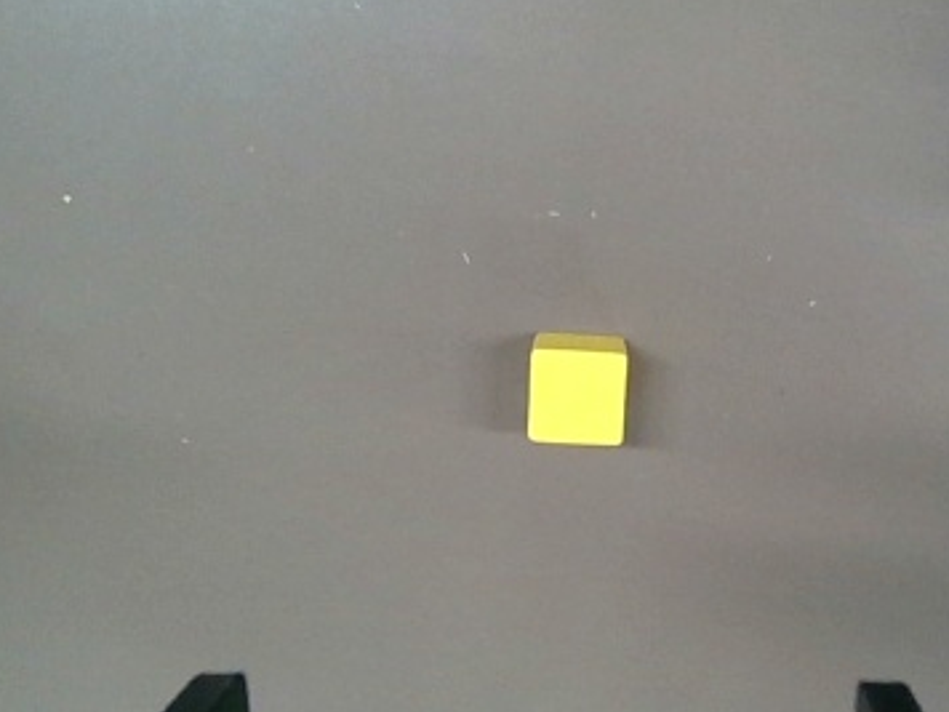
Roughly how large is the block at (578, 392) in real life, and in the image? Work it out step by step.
Actual size ≈ 5.8 cm
Opposite edges: (578, 334), (578, 444)
Size in the image = 444 - 334 = 110 px
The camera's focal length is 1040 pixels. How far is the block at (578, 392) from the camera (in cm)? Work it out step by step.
Depth = focal length × actual size / size in the image = 1040 × 5.8 / 110 = 54.8 cm
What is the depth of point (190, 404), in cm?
58.3
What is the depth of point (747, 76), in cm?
55.2
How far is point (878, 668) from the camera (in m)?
0.62
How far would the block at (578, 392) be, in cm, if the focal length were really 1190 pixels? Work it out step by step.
Depth = focal length × actual size / size in the image = 1190 × 5.8 / 110 = 62.7 cm
